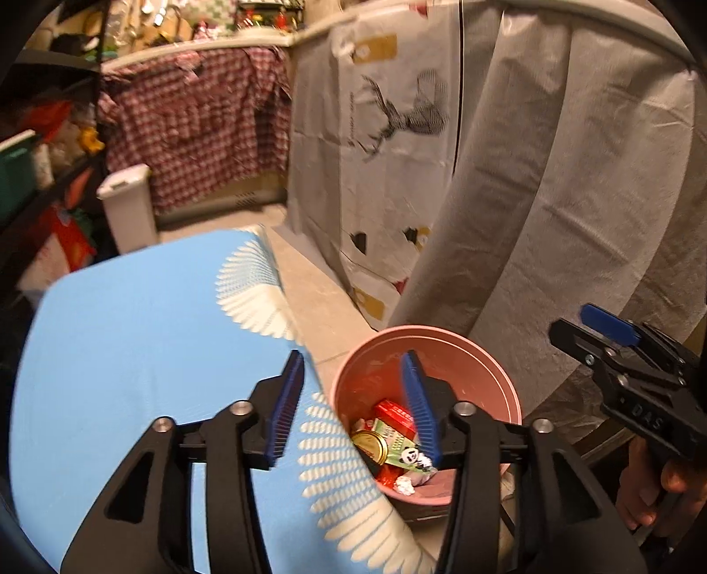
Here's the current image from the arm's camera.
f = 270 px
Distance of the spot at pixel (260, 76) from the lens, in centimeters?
Approximately 79.5cm.
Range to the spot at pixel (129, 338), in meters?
Approximately 0.259m.
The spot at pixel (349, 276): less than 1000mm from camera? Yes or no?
Yes.
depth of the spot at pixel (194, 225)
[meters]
Approximately 1.104m.
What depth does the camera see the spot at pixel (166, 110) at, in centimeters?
Approximately 70.8cm.
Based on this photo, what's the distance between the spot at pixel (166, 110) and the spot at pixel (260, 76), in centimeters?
Approximately 39.8cm.
